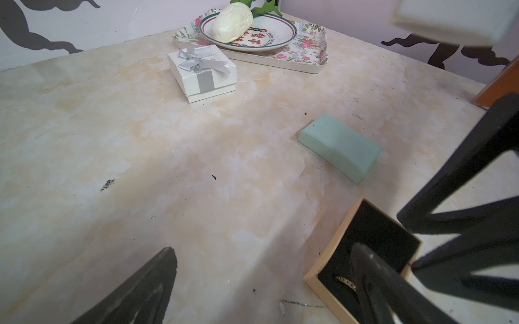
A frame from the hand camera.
From the tips of the fingers, how far is it to the plate near (272, 31), in m? 0.445 m
How far left/right, up/down and in/out from the fingertips is the box near (202, 83), in m? Left by 0.078 m / up by 0.058 m / forward by 0.193 m
